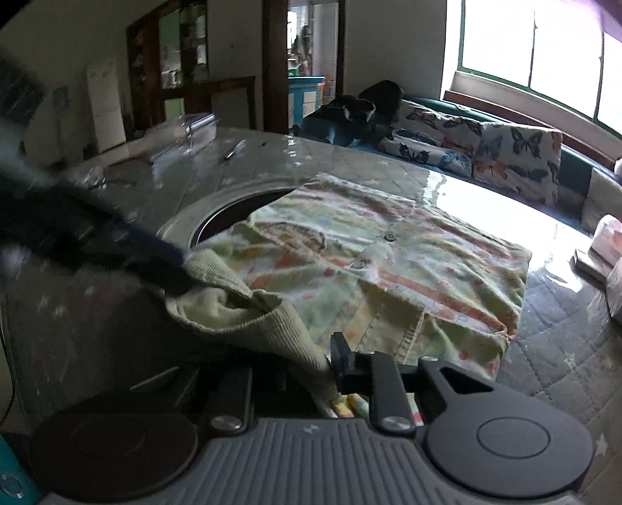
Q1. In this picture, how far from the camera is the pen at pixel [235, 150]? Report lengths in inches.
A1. 22.7 in

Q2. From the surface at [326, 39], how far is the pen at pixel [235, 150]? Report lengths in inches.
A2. 165.2 in

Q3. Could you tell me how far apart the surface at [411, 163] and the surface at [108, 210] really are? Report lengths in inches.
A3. 64.4 in

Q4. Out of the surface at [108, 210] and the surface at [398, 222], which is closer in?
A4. The surface at [108, 210]

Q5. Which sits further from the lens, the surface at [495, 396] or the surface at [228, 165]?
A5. The surface at [228, 165]

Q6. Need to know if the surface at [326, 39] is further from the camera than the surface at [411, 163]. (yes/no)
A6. Yes

